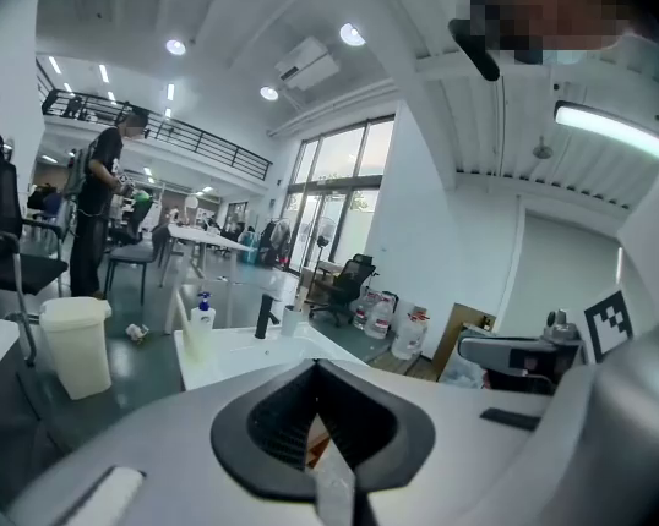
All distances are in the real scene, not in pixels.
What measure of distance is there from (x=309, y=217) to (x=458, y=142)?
3715 mm

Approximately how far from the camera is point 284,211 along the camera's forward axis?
5547mm

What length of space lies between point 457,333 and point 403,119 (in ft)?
13.124

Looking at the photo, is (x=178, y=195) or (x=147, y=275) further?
(x=178, y=195)

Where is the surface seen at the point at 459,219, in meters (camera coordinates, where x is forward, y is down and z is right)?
(2.455, -0.647, 1.938)

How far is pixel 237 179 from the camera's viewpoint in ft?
16.927

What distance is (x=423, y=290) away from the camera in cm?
266.6

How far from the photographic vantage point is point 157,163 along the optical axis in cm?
392.9

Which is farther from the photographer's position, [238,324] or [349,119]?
[349,119]

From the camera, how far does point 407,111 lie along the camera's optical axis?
310.8cm

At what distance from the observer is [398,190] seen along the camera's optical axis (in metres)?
3.113

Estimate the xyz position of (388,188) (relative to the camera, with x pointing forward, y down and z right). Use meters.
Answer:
(3.236, -1.355, 1.099)

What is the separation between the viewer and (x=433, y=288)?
8.495 ft

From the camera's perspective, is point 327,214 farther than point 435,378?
Yes

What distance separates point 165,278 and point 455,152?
4122 millimetres

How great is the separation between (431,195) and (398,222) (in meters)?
0.697

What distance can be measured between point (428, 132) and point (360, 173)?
8.380 feet

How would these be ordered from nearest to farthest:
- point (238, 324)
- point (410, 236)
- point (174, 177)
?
point (238, 324) < point (410, 236) < point (174, 177)

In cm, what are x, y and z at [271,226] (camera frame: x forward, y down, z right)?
(490.0, -101.1, -159.4)

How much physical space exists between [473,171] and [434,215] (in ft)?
2.970

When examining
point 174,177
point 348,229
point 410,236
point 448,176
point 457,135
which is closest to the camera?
point 457,135

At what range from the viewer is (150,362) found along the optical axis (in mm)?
670

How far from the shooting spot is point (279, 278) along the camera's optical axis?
408.4 centimetres
